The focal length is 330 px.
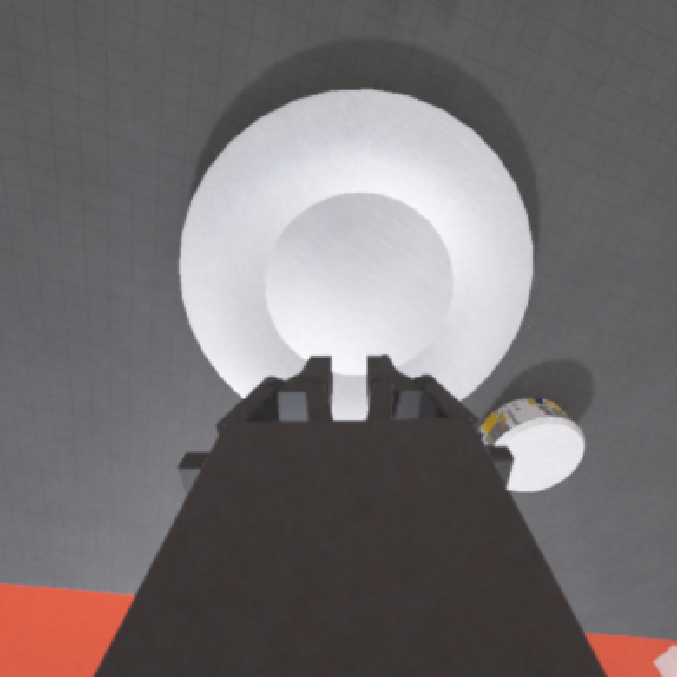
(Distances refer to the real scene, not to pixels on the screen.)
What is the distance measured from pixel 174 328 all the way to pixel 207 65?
167mm

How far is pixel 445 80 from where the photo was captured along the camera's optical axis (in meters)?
0.190

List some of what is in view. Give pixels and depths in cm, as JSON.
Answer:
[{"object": "plate", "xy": [356, 247], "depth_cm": 22.8}, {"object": "can", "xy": [535, 441], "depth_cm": 26.3}]

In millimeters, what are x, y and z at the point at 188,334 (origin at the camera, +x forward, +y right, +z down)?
(262, -110, -5)

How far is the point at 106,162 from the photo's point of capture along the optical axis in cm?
21.3

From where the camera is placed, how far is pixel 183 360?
0.890 feet

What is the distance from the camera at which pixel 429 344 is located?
0.259 metres

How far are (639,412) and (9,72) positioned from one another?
1.703 ft

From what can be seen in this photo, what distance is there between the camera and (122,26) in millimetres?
185

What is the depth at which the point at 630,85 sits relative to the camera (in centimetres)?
18.8

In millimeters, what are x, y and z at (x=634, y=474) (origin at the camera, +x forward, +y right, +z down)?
(329, 317, 143)

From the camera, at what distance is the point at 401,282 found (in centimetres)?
23.8

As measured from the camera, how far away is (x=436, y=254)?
22.9 centimetres

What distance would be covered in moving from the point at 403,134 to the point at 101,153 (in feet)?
0.588
